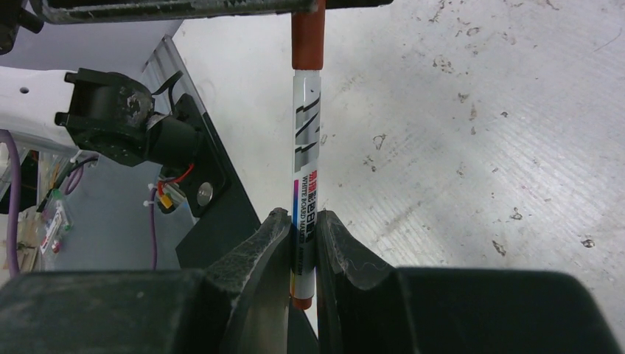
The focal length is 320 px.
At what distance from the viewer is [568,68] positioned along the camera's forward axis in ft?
0.676

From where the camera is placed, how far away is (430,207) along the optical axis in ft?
0.781

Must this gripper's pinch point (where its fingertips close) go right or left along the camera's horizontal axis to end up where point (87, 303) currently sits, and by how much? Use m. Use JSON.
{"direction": "left", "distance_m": 0.018}

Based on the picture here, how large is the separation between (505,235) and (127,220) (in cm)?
52.1

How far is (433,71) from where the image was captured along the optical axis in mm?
262

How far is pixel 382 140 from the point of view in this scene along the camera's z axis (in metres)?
0.276

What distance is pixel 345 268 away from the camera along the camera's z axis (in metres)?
0.077

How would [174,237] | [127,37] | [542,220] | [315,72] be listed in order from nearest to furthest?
[315,72], [542,220], [174,237], [127,37]

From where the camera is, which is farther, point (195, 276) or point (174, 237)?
point (174, 237)

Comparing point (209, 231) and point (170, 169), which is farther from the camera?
point (170, 169)

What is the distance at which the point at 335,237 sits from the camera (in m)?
0.103

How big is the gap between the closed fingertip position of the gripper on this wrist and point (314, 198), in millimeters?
27

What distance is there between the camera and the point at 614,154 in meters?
0.183

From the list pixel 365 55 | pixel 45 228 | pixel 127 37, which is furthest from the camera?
pixel 45 228

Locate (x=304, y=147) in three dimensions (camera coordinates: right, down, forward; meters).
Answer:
(-0.002, -0.010, 0.117)

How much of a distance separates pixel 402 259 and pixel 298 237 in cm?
14.2

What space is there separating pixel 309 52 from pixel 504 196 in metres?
0.174

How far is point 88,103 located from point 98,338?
1.196 feet

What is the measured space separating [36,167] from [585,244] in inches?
46.88

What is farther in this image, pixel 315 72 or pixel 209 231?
pixel 209 231

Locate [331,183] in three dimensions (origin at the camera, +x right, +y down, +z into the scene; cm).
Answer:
(2.0, 0.6, 29.7)

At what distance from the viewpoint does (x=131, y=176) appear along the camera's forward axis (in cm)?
54.2

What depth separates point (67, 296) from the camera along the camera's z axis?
30 mm

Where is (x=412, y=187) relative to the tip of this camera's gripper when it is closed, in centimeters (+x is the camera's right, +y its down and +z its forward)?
(8.3, -0.9, 10.1)

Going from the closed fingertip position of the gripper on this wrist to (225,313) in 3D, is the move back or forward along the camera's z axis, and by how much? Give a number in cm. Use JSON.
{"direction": "back", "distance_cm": 10.7}

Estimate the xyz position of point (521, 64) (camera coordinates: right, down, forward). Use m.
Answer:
(0.149, -0.079, 0.224)

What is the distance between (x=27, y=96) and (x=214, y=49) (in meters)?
0.253
